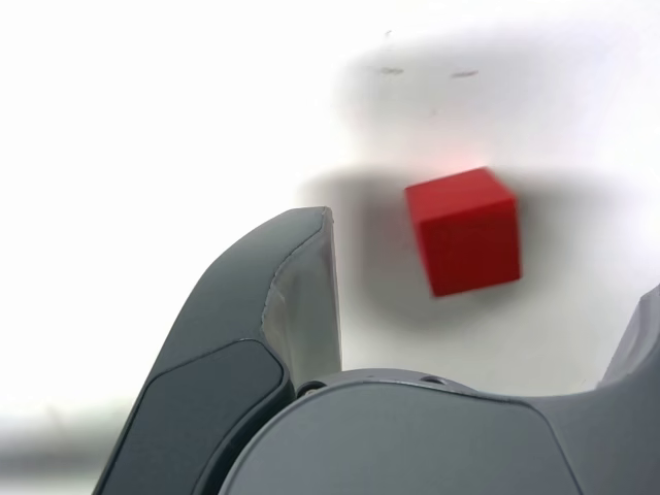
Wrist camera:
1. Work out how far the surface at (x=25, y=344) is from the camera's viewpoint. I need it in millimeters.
Roughly 252 millimeters.
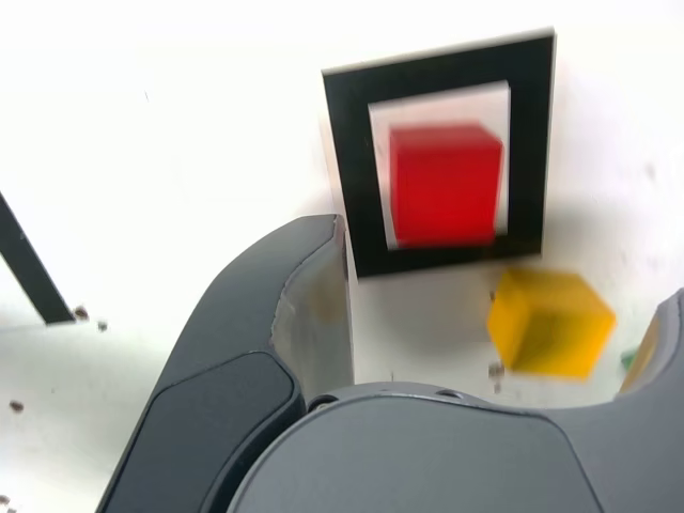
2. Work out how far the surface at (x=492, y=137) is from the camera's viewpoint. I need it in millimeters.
Roughly 164 millimeters.
